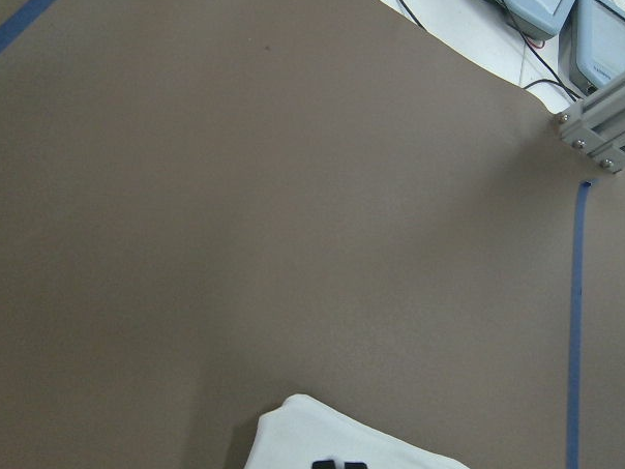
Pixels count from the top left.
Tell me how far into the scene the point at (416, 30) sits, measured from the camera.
Roughly 400 millimeters from the viewpoint.
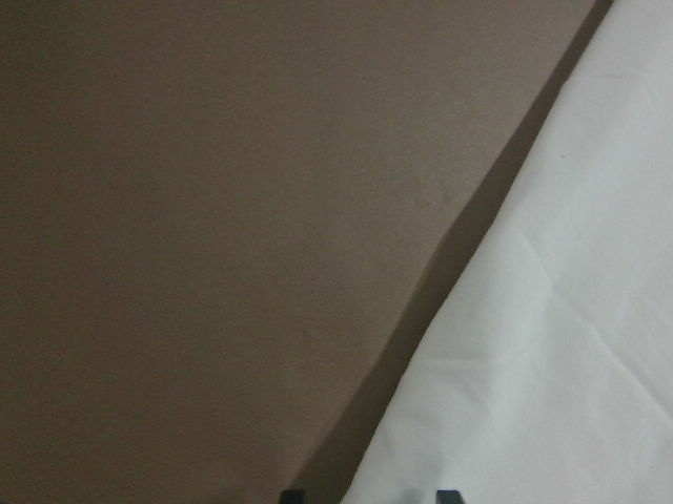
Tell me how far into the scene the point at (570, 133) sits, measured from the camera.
Roughly 216 millimeters from the viewpoint.
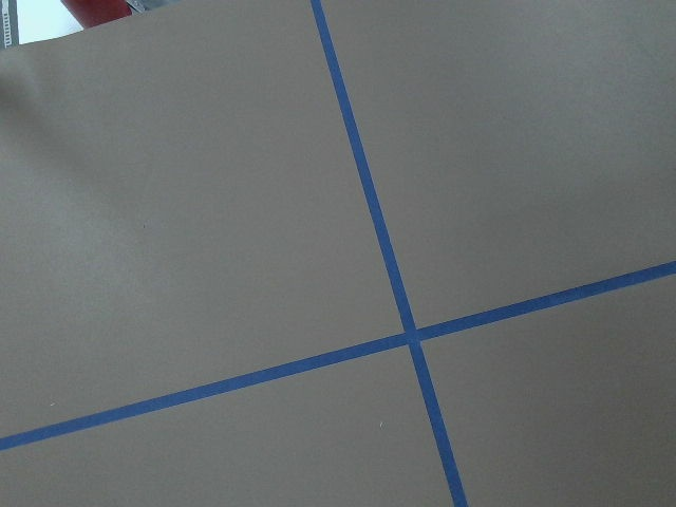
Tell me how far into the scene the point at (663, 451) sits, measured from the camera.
Roughly 365 millimeters from the viewpoint.
